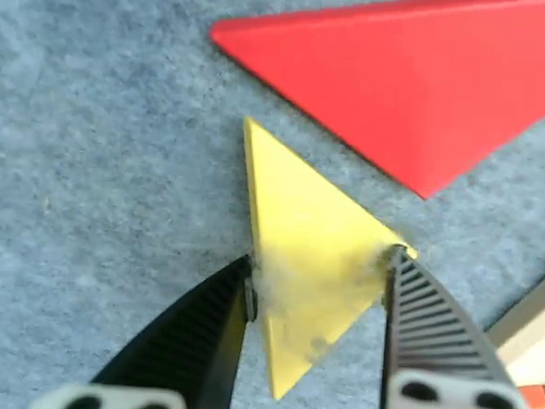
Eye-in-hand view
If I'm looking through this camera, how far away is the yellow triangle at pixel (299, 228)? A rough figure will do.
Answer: About 4 in.
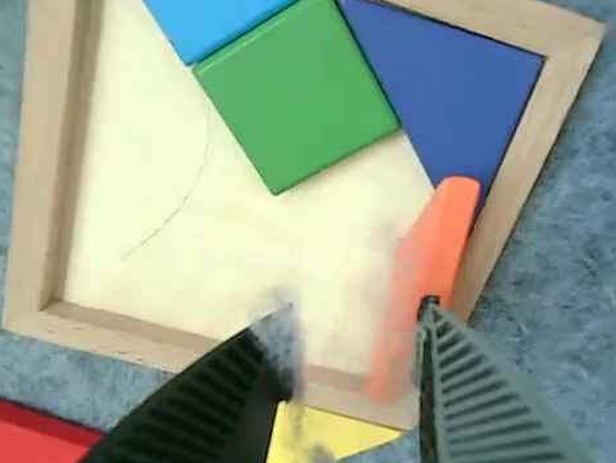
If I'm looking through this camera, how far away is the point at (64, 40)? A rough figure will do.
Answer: About 5 in.
